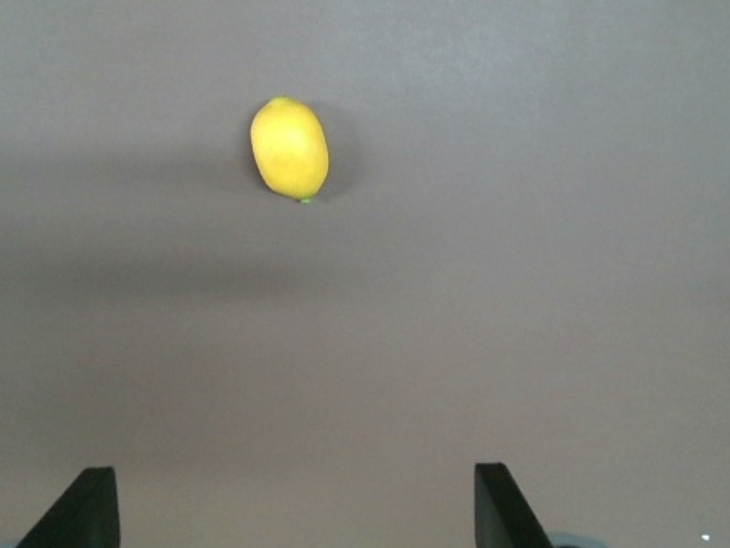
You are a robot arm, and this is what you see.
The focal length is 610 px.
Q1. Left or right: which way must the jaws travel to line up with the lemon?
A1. left

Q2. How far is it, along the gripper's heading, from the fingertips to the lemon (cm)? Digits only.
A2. 34.4

